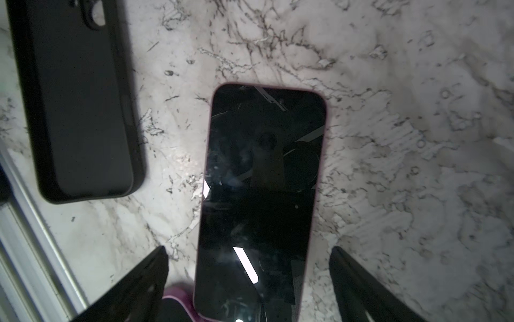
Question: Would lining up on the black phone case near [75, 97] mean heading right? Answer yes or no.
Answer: no

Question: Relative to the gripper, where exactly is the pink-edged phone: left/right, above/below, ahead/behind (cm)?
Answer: 0.9 centimetres right, 1.2 centimetres up, 3.3 centimetres forward

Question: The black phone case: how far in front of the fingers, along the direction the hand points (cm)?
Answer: ~6.5 centimetres

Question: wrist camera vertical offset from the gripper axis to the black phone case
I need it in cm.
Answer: 6.5 centimetres up

